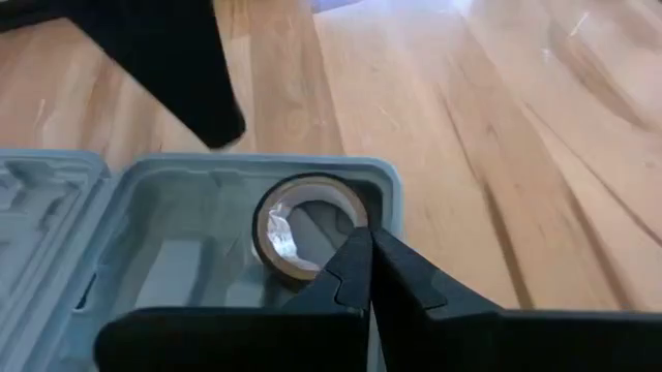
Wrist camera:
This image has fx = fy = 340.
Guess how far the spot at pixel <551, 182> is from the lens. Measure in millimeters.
143
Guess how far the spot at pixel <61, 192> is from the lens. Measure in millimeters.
155
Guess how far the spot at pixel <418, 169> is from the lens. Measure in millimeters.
154
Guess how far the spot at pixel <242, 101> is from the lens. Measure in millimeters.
192
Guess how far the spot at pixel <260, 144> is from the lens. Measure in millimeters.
175
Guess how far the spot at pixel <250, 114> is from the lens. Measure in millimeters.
187
